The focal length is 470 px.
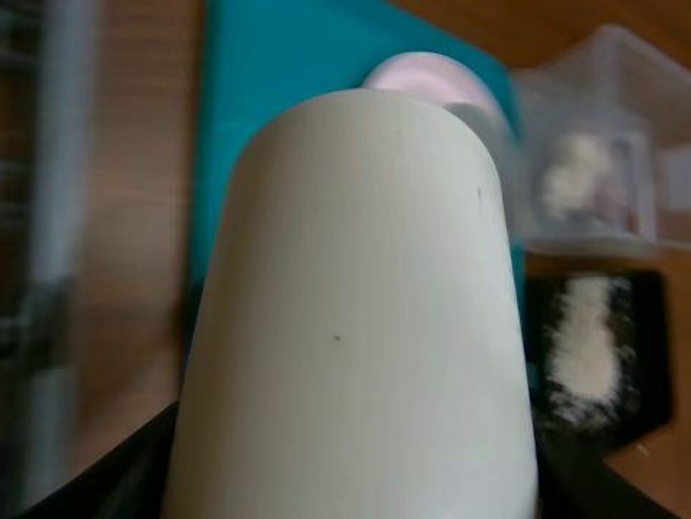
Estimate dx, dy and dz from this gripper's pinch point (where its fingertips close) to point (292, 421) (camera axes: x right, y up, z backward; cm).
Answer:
(-0.7, 1.2, 3.0)

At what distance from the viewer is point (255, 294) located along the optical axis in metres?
0.08

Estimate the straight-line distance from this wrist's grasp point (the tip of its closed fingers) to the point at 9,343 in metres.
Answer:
0.20

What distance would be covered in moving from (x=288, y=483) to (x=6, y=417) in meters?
0.22

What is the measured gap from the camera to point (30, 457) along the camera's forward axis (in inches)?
8.32

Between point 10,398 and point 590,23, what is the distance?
0.71 metres

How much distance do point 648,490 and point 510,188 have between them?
45.5 centimetres

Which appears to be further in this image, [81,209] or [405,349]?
[81,209]

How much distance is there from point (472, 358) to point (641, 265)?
0.67 metres

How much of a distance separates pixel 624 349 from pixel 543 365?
0.564ft

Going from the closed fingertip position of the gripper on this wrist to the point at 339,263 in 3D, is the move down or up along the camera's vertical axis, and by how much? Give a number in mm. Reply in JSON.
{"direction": "up", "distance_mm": 33}

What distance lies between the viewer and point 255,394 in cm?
6.9

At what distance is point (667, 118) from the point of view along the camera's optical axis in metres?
0.59

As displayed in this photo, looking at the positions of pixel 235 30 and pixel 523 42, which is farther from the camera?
pixel 523 42

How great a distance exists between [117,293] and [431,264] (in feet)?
0.74

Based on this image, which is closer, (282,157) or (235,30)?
(282,157)

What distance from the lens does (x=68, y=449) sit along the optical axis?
237mm

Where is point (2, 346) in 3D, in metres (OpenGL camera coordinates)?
(-0.160, -0.040, -0.217)

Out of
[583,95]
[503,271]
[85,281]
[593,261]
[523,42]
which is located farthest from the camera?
[593,261]

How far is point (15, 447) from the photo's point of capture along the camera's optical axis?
0.21m

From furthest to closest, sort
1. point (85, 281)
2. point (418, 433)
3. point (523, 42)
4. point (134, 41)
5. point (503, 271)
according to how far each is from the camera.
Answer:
point (523, 42) → point (134, 41) → point (85, 281) → point (503, 271) → point (418, 433)

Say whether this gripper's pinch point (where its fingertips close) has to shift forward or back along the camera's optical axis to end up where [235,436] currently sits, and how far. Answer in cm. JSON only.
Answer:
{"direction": "back", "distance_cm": 2.9}

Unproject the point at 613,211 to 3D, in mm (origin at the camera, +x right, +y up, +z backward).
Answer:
(298, 54, -512)

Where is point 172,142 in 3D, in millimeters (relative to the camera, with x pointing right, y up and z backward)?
(-103, 70, -278)

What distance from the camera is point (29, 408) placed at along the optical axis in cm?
21.7

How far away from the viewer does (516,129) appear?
1.504ft

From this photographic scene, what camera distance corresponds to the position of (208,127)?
0.29 meters
